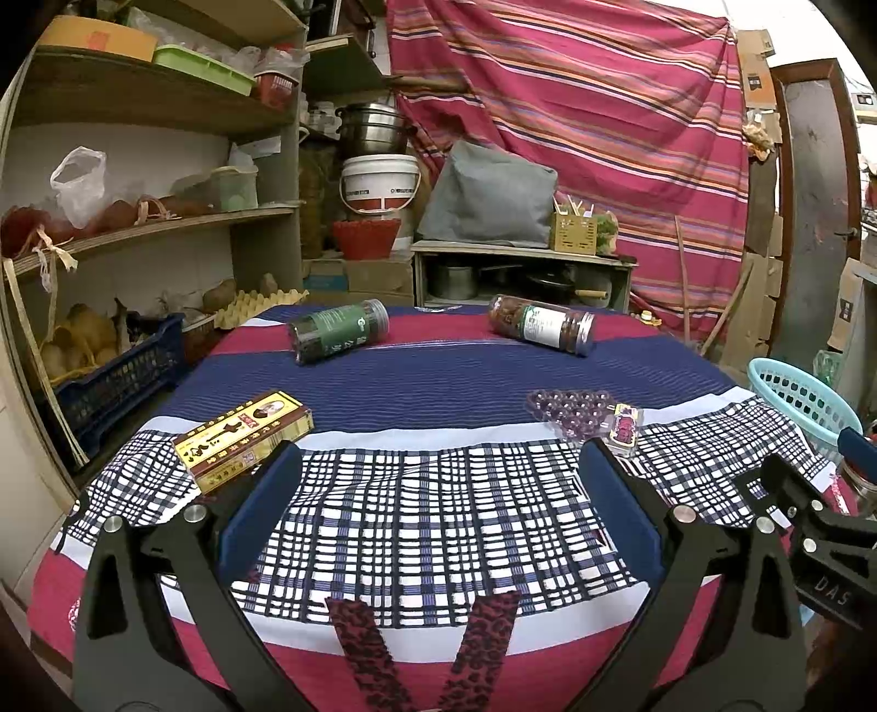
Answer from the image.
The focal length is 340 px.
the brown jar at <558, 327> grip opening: 6 cm.
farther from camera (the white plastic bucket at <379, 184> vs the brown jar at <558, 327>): The white plastic bucket.
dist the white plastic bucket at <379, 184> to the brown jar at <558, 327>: 97 cm.
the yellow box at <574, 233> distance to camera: 103 cm.
